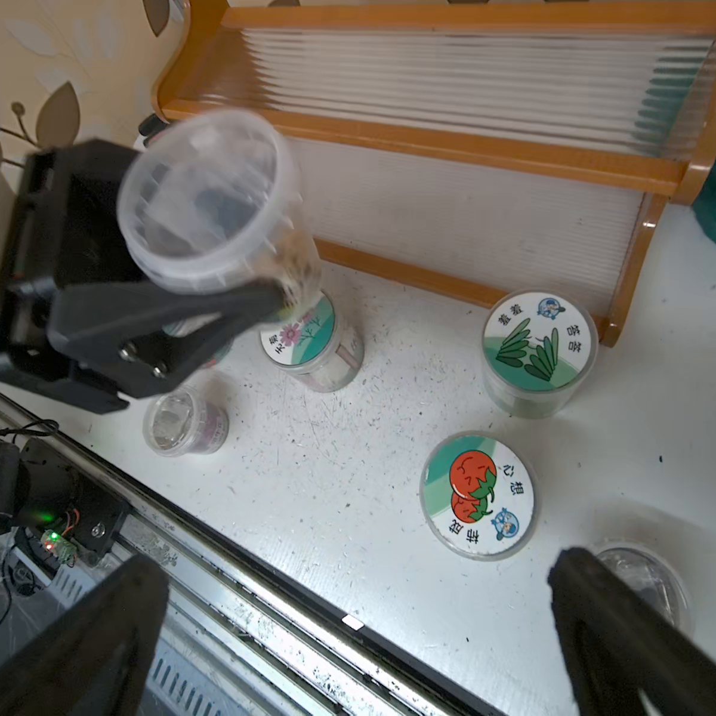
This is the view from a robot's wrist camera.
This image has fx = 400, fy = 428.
forward gripper travel left to the tomato jar at (477, 492) - 15.2 cm
depth at the flower jar at (306, 335) - 37.4 cm
required lateral move for the flower jar at (306, 335) - left
jaw tip to the grass jar at (539, 348) distance - 26.2 cm
the tomato jar at (477, 492) sideways distance from gripper - right 9.0 cm
